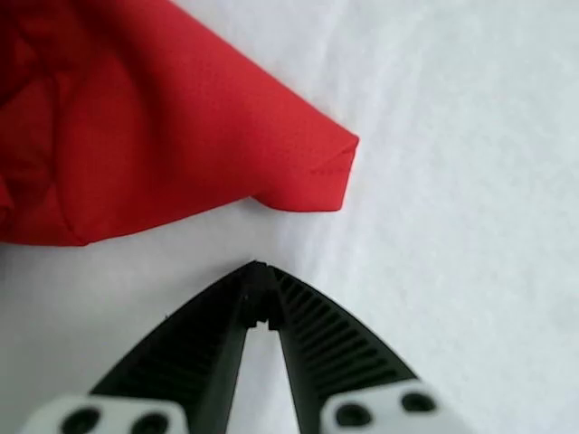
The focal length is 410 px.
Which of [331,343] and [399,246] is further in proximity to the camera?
[399,246]

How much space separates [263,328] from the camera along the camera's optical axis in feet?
0.448

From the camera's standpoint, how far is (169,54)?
4.12 inches

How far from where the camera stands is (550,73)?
0.113 m

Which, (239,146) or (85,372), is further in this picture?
(85,372)

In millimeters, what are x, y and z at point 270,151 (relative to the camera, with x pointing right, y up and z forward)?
(-5, 18, 112)

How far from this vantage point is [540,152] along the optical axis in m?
0.117

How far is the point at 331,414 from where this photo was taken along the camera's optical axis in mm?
71

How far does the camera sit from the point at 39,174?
11.8 centimetres

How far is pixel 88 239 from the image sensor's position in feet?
0.413

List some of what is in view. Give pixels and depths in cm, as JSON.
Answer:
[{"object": "red shirt", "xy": [181, 127], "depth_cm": 11.0}]

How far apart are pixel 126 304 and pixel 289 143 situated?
7.8 centimetres

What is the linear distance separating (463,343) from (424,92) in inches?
3.08

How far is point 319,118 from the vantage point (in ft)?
0.378

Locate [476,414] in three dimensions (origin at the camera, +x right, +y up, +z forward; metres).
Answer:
(0.061, -0.065, 0.134)

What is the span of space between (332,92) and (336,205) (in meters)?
0.033

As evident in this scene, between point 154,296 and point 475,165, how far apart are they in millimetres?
108
